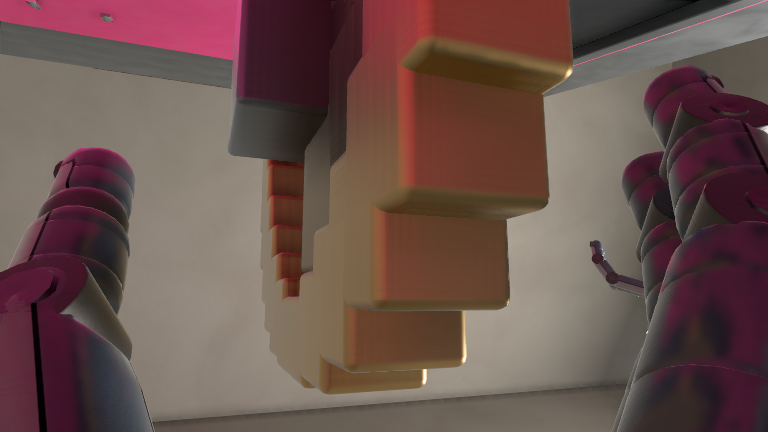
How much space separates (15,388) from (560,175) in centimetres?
226.8

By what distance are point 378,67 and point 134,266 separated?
1733 millimetres

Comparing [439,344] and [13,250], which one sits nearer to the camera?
[439,344]

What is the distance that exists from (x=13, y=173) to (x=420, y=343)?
1.789m

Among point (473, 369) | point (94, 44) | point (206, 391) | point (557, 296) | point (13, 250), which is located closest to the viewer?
point (94, 44)

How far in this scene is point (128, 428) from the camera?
0.204 feet

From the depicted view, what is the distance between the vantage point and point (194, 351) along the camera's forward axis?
1655mm

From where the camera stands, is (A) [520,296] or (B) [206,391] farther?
(A) [520,296]

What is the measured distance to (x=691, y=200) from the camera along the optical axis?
0.077 metres

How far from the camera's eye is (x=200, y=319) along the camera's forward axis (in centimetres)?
165.6

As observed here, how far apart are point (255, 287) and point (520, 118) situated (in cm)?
174.2

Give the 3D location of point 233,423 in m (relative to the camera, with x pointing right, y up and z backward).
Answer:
(-0.527, -0.726, -1.655)

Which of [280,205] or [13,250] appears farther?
[13,250]

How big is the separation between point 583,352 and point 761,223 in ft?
8.070

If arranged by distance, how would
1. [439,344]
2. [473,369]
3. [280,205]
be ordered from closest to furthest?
[439,344] < [280,205] < [473,369]

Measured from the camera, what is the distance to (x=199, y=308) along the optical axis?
1653 millimetres

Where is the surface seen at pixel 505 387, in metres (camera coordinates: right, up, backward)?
(0.543, -0.767, -2.113)

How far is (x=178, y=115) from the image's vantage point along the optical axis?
159.6cm

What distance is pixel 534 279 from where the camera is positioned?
7.006ft

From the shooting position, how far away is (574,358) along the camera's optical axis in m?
2.240

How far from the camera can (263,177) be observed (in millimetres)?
204

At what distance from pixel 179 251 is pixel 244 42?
166.2 centimetres

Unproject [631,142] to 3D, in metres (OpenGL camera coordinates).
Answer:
(1.198, 0.356, -2.288)
